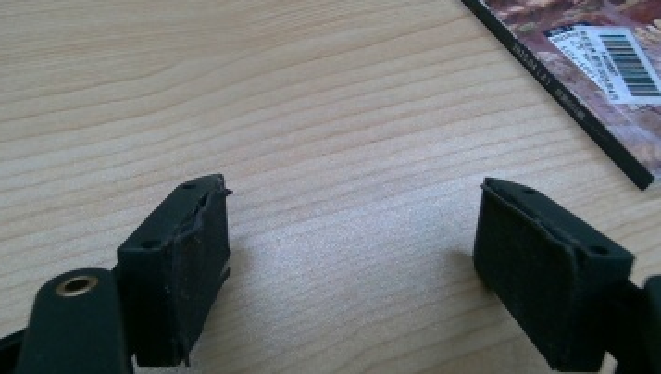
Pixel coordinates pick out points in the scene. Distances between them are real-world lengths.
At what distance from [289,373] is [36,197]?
8.8 centimetres

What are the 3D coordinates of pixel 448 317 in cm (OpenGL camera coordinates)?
(2.8, -3.1, -9.8)

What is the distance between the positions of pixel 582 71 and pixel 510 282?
0.352ft

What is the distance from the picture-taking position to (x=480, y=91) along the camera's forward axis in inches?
5.55

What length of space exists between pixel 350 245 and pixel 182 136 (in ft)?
0.210

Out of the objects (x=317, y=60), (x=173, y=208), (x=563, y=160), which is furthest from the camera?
(x=317, y=60)

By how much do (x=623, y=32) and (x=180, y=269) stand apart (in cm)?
18.6

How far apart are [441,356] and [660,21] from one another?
6.62 inches

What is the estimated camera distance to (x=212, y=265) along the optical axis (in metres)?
0.079

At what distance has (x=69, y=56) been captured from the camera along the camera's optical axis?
5.66 inches

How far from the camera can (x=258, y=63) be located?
145 mm

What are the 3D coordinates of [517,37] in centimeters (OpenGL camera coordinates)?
(7.2, 5.8, -15.7)

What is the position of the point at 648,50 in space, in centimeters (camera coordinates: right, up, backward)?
(12.1, 5.2, -15.6)

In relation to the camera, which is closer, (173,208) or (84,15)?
(173,208)

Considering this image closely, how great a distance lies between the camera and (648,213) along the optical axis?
0.383 ft

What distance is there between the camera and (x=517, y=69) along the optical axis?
148mm

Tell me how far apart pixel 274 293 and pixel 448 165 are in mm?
64

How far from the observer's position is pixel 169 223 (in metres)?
0.069

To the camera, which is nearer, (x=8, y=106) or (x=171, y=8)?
(x=8, y=106)

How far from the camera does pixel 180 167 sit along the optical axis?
4.67 inches

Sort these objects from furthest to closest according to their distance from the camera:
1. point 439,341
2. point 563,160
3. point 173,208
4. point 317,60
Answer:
point 317,60 > point 563,160 > point 439,341 > point 173,208

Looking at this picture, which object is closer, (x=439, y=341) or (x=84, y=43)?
(x=439, y=341)

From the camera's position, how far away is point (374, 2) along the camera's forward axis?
0.168 metres
